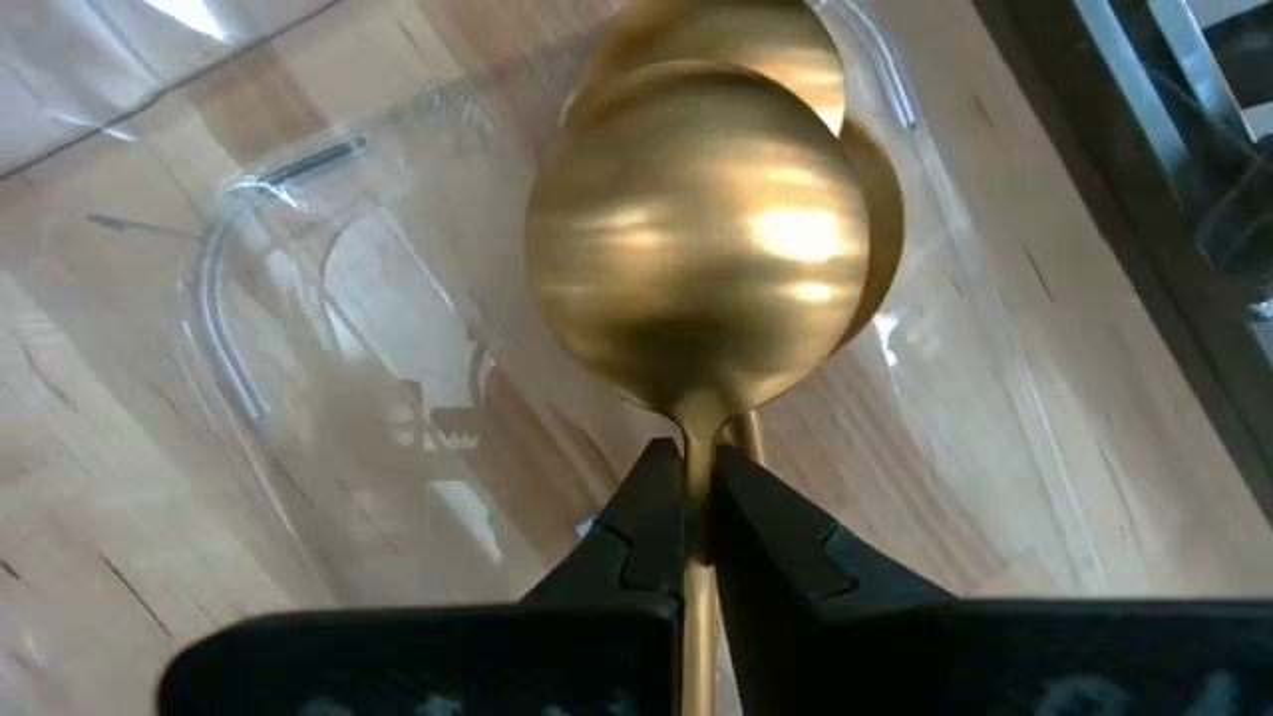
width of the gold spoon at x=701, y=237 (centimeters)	5.1
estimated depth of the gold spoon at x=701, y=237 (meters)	0.090
